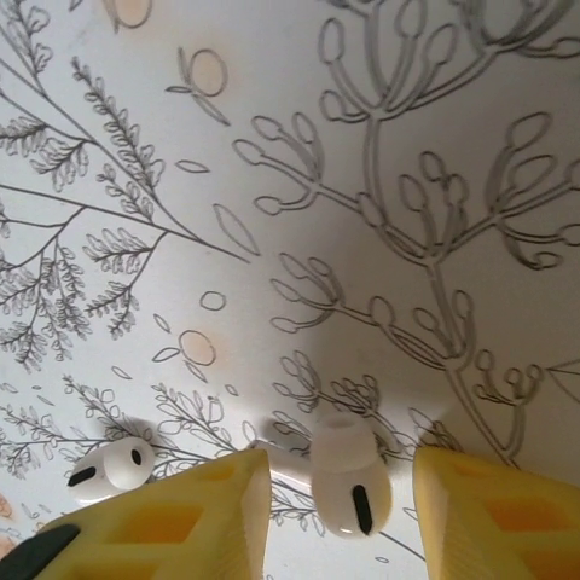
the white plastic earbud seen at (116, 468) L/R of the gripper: left
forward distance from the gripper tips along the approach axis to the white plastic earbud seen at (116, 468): 1.7 centimetres
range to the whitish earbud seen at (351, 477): 8.8 centimetres
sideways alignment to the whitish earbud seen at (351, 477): 0.1 centimetres right
